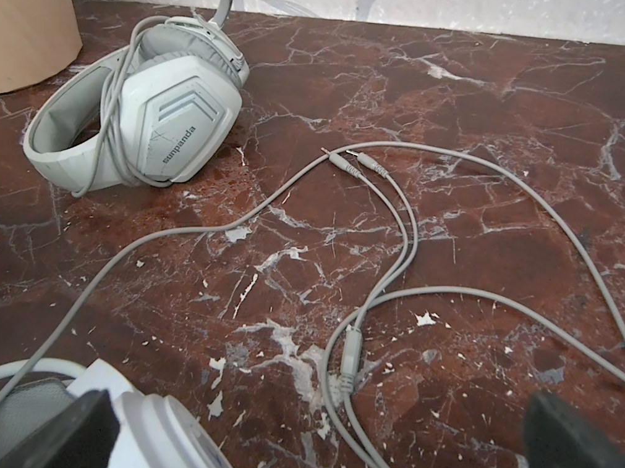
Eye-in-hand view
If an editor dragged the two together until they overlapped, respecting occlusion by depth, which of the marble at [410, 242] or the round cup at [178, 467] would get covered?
the marble
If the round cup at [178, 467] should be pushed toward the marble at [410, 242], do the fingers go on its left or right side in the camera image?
left
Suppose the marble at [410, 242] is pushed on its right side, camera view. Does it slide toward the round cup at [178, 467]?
yes
